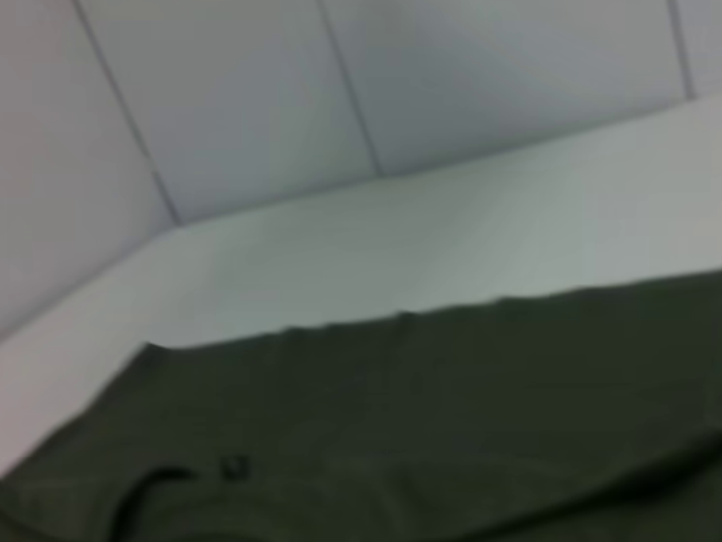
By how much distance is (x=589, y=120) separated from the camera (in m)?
0.946

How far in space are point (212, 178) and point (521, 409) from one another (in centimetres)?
86.4

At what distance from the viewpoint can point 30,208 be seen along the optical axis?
1.112 metres

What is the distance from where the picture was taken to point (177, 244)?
119.6 centimetres

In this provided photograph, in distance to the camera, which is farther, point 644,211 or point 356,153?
point 356,153

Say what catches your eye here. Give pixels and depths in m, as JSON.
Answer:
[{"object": "shirt", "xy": [485, 397], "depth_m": 0.491}, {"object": "tiled wall", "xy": [350, 47], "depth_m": 1.030}]

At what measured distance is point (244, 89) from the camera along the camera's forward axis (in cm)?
113.4

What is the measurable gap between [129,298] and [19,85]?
349 millimetres

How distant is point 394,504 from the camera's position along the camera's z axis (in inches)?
16.69

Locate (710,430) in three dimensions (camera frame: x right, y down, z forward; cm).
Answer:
(16.4, 7.5, 38.1)

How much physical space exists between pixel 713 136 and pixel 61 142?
850 millimetres

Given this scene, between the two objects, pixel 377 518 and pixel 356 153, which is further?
pixel 356 153

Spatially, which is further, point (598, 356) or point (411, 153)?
point (411, 153)

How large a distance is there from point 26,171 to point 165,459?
677 millimetres

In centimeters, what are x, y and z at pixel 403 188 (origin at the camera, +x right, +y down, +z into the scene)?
(5.3, -10.5, 102.5)

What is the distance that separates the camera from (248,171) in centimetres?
119.9

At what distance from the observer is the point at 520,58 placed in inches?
37.13

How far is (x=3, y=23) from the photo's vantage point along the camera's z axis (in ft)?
3.644
